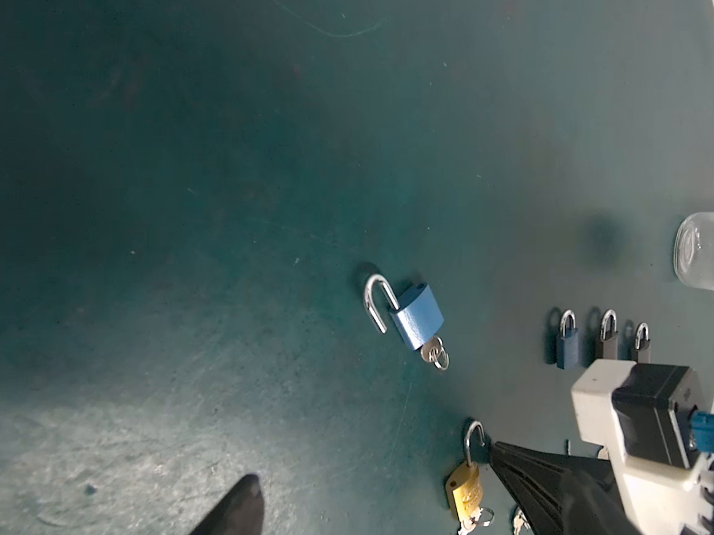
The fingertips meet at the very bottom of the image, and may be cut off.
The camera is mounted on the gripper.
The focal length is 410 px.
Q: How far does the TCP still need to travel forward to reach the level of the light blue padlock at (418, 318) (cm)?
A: 11.7 cm
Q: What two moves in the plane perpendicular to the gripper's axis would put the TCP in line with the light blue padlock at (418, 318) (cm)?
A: right by 0.7 cm / down by 3.0 cm
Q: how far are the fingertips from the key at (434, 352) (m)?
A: 0.137 m
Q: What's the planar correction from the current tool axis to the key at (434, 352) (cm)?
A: right by 1.6 cm / down by 5.6 cm
